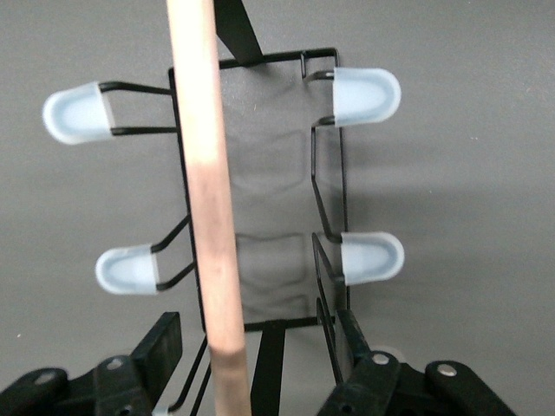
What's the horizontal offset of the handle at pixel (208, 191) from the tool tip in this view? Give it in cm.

1.2 to the left

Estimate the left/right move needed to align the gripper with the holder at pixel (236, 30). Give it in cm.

1.3 to the left

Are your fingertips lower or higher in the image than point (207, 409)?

higher

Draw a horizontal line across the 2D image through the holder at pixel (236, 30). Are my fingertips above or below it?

below

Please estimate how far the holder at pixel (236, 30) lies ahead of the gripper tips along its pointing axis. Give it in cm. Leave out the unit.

3.0

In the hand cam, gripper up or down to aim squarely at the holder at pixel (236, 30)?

up

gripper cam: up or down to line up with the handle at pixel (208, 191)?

up

